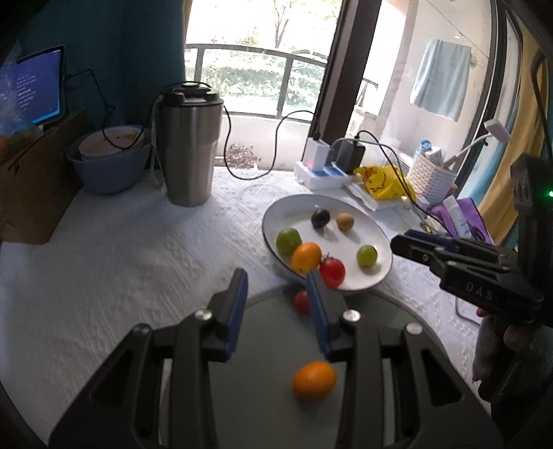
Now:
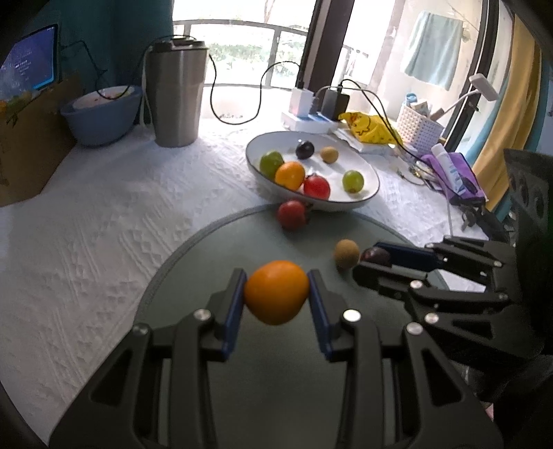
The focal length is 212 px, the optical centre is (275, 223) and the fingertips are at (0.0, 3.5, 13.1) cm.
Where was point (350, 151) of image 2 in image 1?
[365, 213]
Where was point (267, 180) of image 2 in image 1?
[284, 264]
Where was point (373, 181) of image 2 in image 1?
[386, 254]
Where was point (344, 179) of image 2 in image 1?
[359, 255]
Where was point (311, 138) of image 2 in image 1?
[327, 204]
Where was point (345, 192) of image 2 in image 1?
[359, 268]
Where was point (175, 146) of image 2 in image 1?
[188, 205]
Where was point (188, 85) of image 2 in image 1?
[201, 146]
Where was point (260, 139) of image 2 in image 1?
[275, 208]
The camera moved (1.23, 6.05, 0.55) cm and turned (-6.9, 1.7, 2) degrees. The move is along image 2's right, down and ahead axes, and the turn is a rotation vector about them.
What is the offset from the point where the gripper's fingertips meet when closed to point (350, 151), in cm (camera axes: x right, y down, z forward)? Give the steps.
In image 1: (365, 213)
Lens distortion: too large to triangulate
Depth by eye ~ 30.2 cm
Right of the camera ~ 11.8 cm
Down from the camera ~ -11.1 cm
From the fingertips = (right, down, depth) - fingertips = (11.8, -11.1, 30.2) - (0.0, 3.5, 13.1) = (11.8, -14.6, 17.1) cm
Would the fingertips close on that exact spot? no
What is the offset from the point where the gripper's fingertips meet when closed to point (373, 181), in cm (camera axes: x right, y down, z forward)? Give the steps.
In image 1: (386, 254)
Lens distortion: too large to triangulate
Depth by eye ~ 25.3 cm
Right of the camera ~ 12.8 cm
Down from the camera ~ -5.4 cm
From the fingertips = (right, down, depth) - fingertips = (12.8, -5.4, 25.3) - (0.0, 3.5, 13.1) = (12.8, -8.9, 12.2) cm
Would the fingertips close on that exact spot? no
